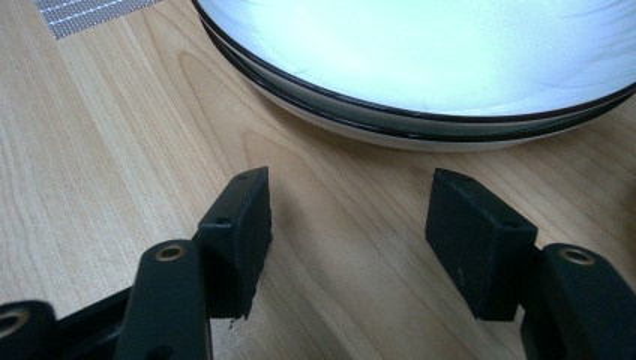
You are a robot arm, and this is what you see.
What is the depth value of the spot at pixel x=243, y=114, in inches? 5.2 in
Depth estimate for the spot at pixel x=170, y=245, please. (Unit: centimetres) 6.7 cm
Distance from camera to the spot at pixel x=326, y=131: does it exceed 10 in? no
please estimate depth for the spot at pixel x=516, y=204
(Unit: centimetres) 11.3 cm
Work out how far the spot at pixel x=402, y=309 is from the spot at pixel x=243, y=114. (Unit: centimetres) 9.3 cm
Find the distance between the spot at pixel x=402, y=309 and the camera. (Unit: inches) 3.8 in
